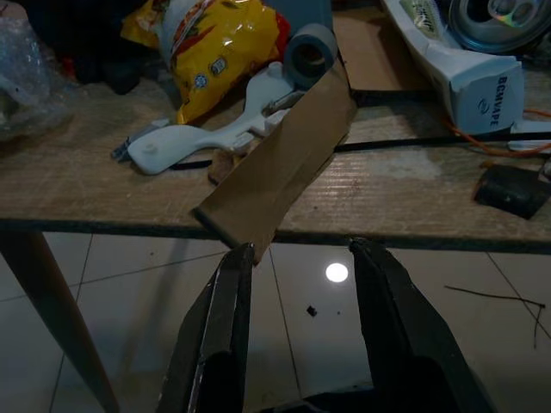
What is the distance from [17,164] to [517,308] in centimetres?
103.7

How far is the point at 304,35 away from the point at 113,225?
143 millimetres

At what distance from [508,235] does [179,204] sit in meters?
0.137

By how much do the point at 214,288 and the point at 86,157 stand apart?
0.155 meters

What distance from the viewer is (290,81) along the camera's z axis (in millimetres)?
213

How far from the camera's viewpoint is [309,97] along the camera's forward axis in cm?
18.1

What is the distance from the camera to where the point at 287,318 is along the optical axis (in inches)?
36.26

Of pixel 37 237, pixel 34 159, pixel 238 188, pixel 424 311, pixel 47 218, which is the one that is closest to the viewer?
pixel 424 311

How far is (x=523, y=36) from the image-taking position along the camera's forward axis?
7.89 inches

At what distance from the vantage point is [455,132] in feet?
0.546

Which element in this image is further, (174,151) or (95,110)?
(95,110)

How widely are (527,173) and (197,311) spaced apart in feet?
0.465

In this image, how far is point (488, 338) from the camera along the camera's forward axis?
2.714 feet

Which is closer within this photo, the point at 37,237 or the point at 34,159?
the point at 34,159

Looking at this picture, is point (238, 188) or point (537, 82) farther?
point (537, 82)

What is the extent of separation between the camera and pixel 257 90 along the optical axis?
209 mm

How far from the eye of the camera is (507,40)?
0.204 m

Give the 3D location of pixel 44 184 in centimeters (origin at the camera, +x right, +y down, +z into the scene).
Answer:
(-12.1, -1.1, 18.9)

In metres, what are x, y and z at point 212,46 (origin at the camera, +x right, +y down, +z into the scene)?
(-0.033, -0.086, 0.192)

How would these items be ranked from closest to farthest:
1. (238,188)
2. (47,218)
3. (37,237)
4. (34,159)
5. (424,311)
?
1. (424,311)
2. (238,188)
3. (47,218)
4. (34,159)
5. (37,237)

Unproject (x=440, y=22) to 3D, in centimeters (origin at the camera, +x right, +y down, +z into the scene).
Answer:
(9.7, -10.6, 20.5)

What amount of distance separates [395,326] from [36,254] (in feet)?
1.684

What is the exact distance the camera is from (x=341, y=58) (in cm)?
21.7
